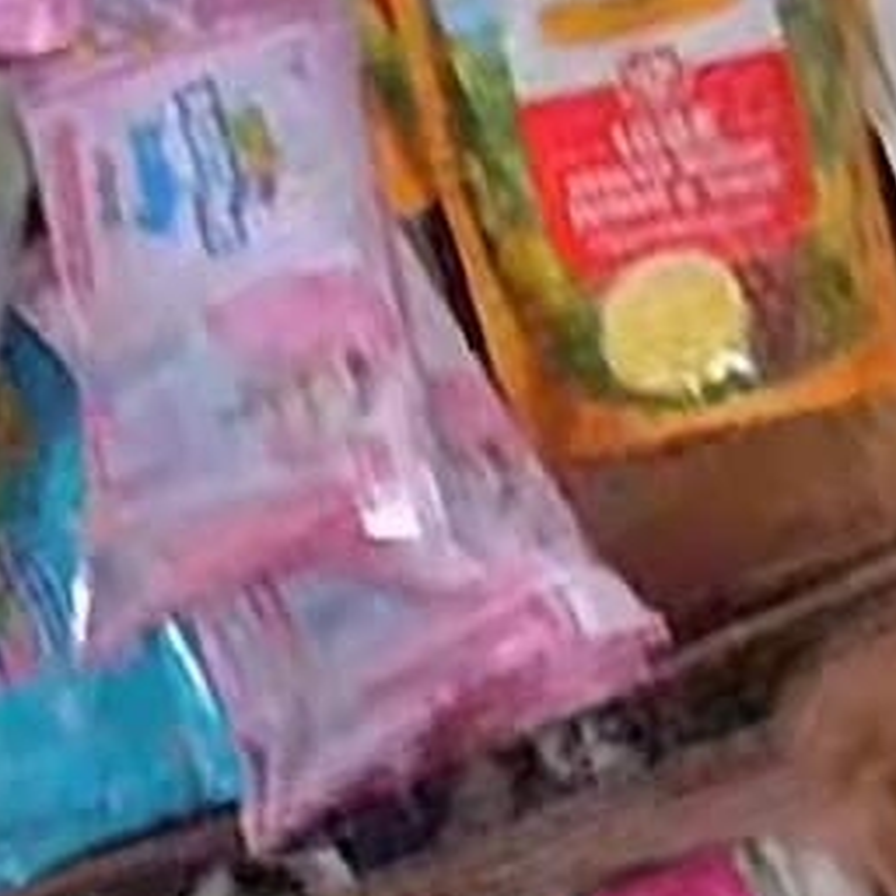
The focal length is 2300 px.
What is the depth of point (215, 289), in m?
0.588
